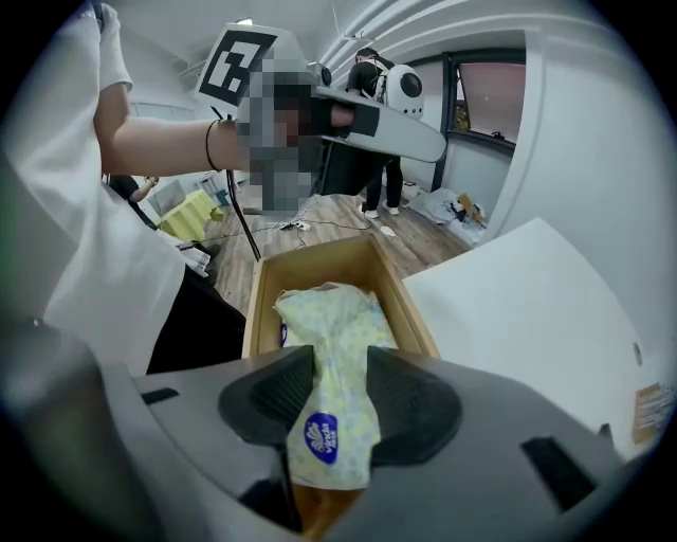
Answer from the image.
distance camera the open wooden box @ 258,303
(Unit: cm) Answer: 14.5
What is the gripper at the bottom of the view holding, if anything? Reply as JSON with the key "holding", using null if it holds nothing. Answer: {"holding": "a pale yellow soft plastic pack with a blue logo"}
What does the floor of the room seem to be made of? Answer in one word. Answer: Wood
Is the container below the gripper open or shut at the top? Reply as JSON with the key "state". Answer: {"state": "open"}
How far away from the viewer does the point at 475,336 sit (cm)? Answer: 16.5
